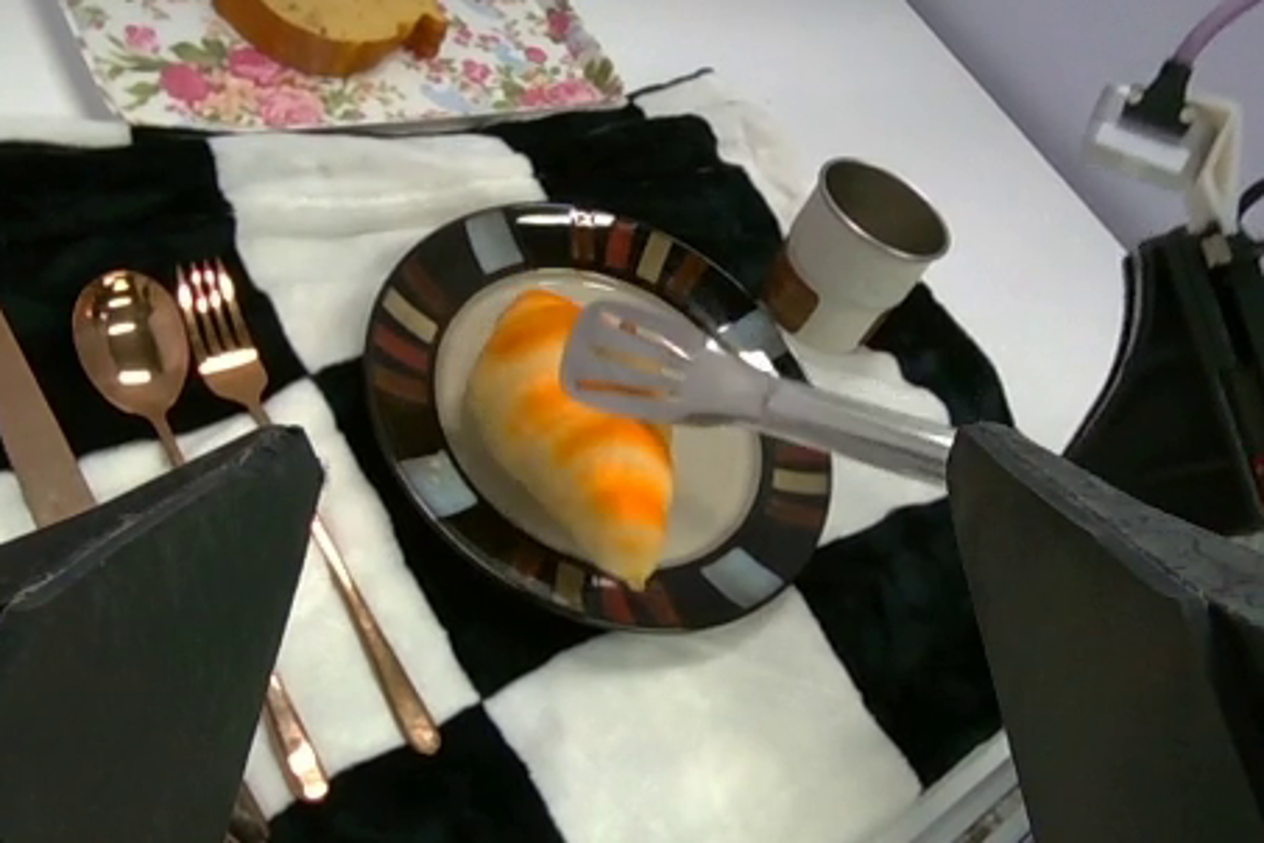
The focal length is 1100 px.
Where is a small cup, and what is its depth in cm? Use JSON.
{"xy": [863, 241], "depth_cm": 53.8}
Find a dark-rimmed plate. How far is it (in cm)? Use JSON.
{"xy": [751, 495], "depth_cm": 49.8}
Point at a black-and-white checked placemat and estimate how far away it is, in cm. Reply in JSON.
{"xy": [634, 794], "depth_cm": 39.5}
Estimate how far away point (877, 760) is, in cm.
45.2
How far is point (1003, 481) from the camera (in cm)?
12.6
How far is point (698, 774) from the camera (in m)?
0.411
